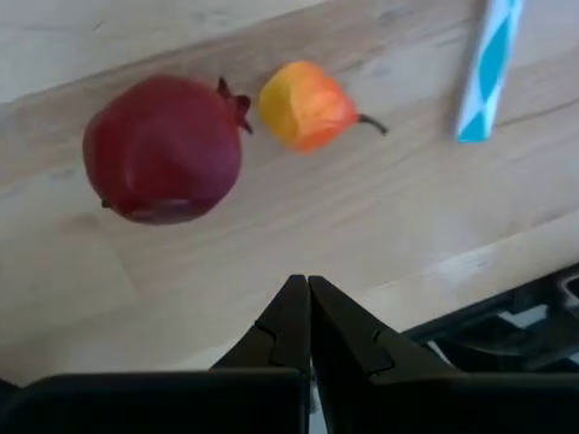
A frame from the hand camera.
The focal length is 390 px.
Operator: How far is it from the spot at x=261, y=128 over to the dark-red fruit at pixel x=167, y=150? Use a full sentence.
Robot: The Euclidean distance from the spot at x=261, y=128 to the dark-red fruit at pixel x=167, y=150 measures 5.4 centimetres.
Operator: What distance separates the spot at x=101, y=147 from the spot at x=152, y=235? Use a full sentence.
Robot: The direct distance between the spot at x=101, y=147 and the spot at x=152, y=235 works out to 6.3 centimetres.
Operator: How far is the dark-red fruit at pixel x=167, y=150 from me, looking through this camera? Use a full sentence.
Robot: In this image, the depth of the dark-red fruit at pixel x=167, y=150 is roughly 10.4 centimetres.
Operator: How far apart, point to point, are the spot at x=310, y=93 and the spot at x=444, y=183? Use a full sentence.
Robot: The Euclidean distance from the spot at x=310, y=93 to the spot at x=444, y=183 measures 9.6 centimetres.
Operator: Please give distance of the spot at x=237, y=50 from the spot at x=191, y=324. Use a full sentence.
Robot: The segment joining the spot at x=237, y=50 and the spot at x=191, y=324 has a length of 12.6 centimetres.
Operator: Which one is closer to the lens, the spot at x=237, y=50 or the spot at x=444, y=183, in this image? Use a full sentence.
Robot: In this photo, of the spot at x=237, y=50 and the spot at x=444, y=183, the one closer to the camera is the spot at x=237, y=50.
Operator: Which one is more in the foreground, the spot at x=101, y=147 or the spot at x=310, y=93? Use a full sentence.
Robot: Depth-wise, of the spot at x=101, y=147 and the spot at x=310, y=93, the nearer is the spot at x=101, y=147.
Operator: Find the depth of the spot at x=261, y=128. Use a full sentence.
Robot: The camera's distance to the spot at x=261, y=128 comes out to 15.0 centimetres.
